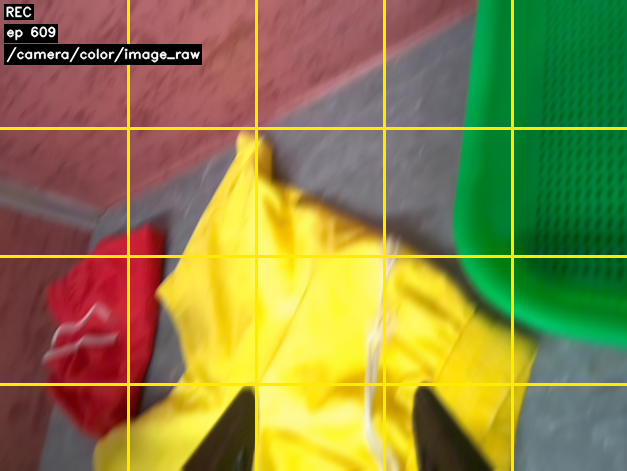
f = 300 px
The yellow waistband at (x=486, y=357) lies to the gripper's right.
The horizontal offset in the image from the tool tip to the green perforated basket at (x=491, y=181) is 11.9cm to the right.
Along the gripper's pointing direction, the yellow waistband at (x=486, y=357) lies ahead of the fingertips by 10.3cm.
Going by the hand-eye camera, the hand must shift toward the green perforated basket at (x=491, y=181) up.
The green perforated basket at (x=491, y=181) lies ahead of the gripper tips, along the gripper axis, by 14.8cm.
